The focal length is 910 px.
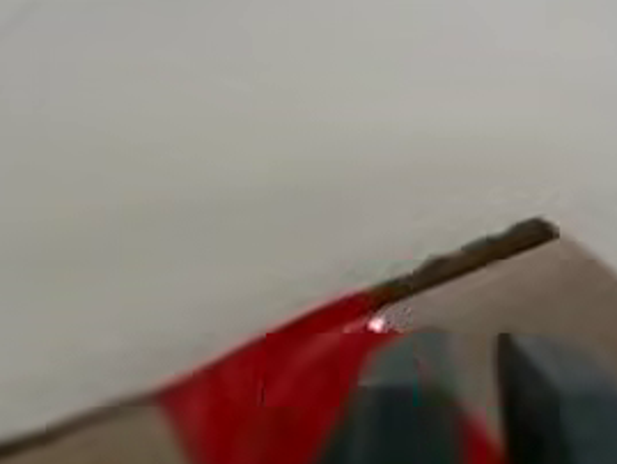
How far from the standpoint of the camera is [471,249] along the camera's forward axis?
0.170 metres

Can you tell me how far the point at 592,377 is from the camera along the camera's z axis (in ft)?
0.255

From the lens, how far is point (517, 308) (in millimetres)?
152

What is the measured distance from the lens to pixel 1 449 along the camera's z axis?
150 millimetres

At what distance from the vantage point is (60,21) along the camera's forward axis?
453mm

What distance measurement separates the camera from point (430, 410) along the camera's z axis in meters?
0.074

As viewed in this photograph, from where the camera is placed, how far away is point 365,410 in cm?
7.5
